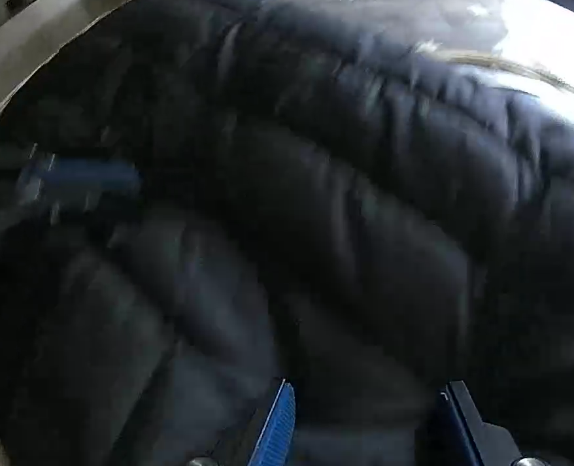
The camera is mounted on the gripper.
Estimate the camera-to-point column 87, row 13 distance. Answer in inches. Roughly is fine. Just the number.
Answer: 88
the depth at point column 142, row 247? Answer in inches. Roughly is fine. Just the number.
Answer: 6
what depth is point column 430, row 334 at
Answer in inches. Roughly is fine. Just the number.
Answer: 5
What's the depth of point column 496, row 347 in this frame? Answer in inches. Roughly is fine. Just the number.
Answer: 4
